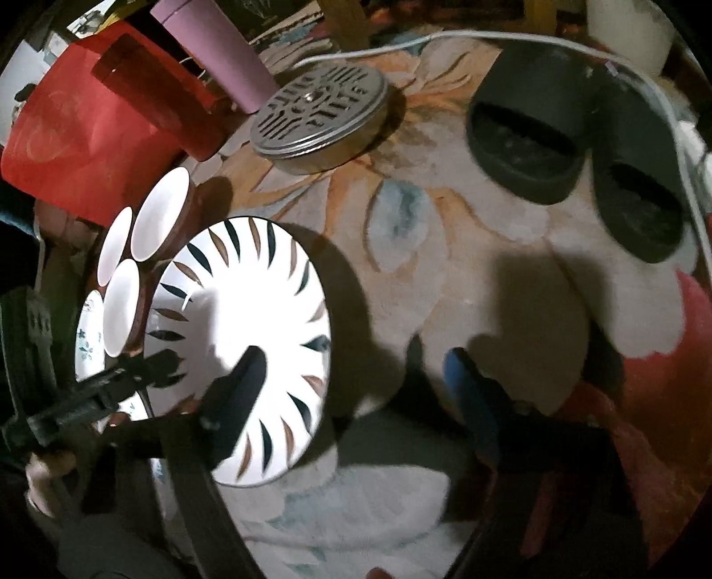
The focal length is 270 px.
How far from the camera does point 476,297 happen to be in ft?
0.494

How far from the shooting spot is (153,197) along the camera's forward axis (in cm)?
25.2

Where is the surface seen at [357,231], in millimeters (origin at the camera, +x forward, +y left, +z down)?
(191, -4, -37)

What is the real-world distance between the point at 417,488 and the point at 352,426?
5.9 cm

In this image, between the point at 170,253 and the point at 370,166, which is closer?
the point at 370,166

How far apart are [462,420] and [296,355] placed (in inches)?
4.36

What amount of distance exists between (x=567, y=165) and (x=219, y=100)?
500mm

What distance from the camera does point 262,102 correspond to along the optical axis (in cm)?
28.7

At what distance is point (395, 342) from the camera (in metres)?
0.160

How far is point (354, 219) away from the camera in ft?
0.638

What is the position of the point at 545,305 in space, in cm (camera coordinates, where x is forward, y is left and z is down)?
(13.3, -11.6, 1.3)

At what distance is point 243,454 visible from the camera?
158 millimetres

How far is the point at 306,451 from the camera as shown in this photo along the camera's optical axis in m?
0.156

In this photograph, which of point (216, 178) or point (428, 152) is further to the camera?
point (216, 178)

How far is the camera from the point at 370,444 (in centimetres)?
14.6

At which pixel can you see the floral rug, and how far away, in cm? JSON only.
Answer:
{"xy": [445, 267], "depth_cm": 16.2}

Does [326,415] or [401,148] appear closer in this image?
[326,415]

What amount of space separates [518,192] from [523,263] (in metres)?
0.049
